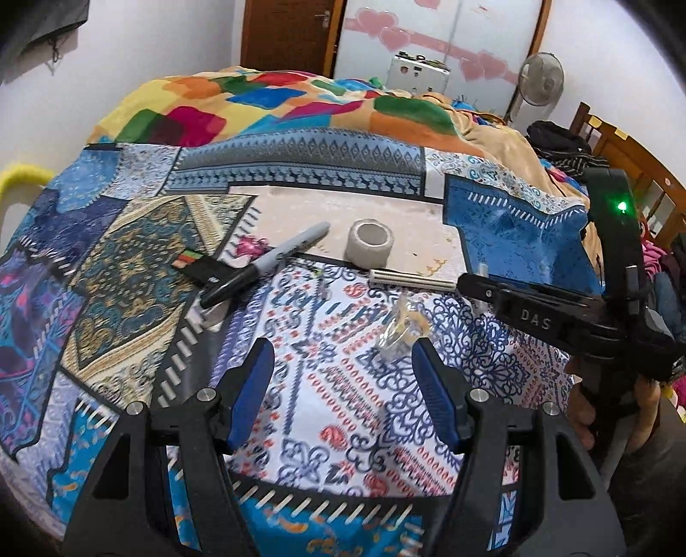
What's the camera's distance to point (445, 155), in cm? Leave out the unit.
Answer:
32.5
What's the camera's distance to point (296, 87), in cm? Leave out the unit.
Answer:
53.5
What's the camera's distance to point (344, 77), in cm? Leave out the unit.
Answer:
148.6
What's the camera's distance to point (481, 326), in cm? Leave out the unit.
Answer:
19.3
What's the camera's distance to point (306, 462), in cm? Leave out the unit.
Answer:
11.8
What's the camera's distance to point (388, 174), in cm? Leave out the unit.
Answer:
32.3
